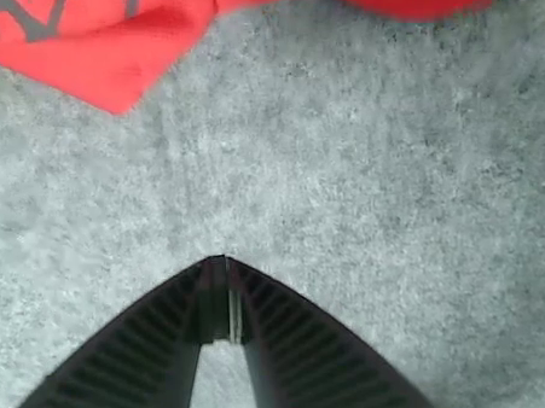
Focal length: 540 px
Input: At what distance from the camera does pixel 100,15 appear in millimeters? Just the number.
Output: 149
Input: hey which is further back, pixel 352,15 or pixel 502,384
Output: pixel 502,384
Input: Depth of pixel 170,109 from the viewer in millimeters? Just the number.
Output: 199
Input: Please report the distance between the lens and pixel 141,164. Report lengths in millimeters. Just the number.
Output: 206
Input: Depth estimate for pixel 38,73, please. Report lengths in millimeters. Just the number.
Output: 171
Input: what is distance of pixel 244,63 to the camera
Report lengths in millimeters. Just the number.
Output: 194
